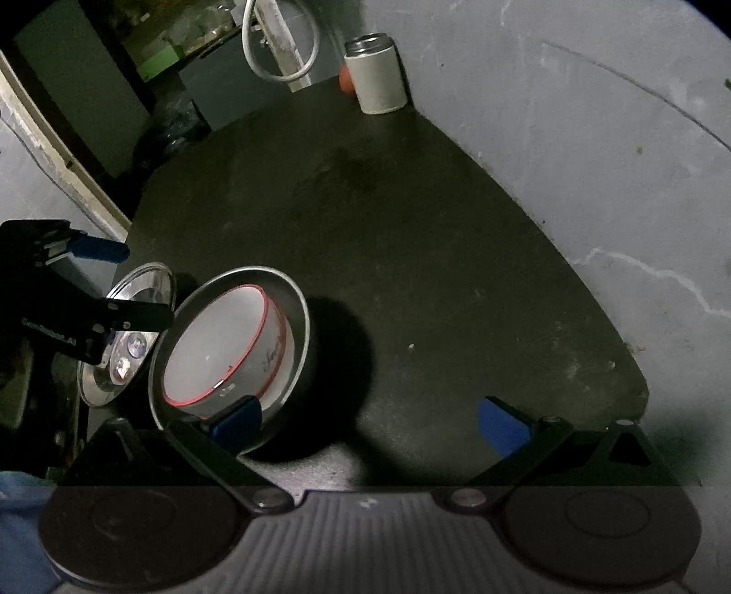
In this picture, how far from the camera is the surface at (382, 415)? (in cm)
19.7 cm

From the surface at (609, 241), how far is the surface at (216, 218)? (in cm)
39.3 cm

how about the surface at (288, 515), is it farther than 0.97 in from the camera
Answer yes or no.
Yes

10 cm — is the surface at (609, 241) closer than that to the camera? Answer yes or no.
No

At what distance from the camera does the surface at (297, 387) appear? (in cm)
16.6 cm

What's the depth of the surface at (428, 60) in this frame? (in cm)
27.3 cm

